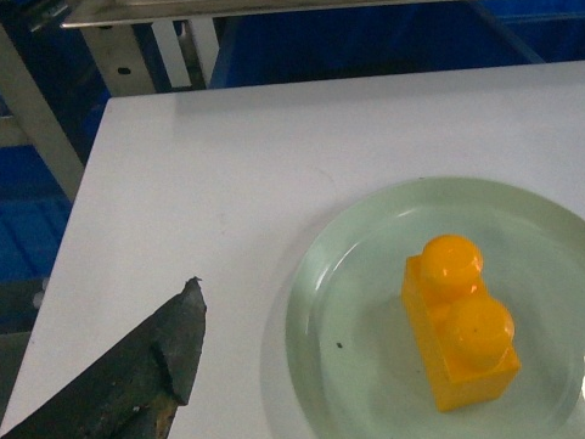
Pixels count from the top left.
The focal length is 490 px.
* **TCP centering move for the pale green dish at 349,387:** 12 mm to the left / 121 mm down.
* **the yellow brick at 461,321 lateral position vs fingertips:** 32 mm to the right.
* **the yellow brick at 461,321 vert. offset from the tool axis, wrist cam:** 67 mm down.
